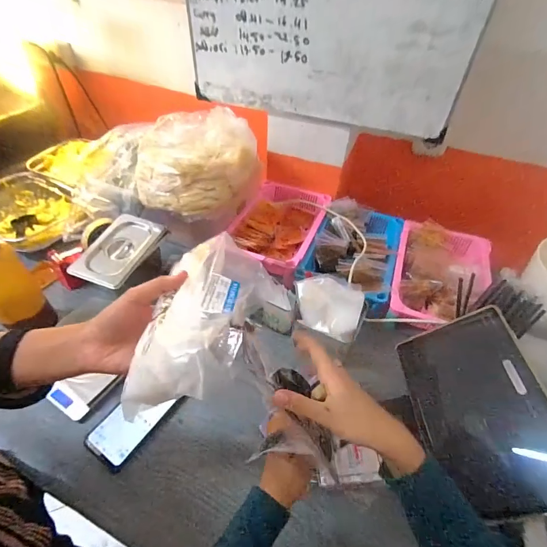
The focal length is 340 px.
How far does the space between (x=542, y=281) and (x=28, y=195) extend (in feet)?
4.072

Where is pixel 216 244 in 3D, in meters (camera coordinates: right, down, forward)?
(-0.059, -0.030, 0.351)

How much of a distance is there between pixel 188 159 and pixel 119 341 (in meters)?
0.433

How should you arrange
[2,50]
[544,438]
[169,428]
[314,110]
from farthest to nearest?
[2,50] > [314,110] > [169,428] > [544,438]

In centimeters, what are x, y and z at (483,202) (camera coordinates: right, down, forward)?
(56.4, -19.0, 90.0)

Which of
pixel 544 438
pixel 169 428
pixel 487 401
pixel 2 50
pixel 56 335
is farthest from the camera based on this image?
pixel 2 50

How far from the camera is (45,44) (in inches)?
40.67

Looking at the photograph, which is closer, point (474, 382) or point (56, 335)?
point (56, 335)

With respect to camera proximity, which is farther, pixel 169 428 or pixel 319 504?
pixel 169 428

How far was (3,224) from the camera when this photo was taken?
0.834 meters

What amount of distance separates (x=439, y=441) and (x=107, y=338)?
1.475ft

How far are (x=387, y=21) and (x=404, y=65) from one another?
0.081 metres

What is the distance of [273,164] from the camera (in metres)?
0.926

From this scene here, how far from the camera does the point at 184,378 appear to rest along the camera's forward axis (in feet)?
0.800

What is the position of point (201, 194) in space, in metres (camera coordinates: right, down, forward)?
(-0.146, -0.159, 0.682)

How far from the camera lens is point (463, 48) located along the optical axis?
1.934 feet

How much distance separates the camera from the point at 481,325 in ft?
1.636

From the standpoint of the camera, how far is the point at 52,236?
2.581ft

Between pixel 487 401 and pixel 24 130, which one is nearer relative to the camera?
pixel 487 401

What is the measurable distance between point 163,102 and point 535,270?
129.5cm

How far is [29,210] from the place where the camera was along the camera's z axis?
90.4 centimetres

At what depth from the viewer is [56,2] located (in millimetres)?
999

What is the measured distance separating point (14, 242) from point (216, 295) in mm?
693
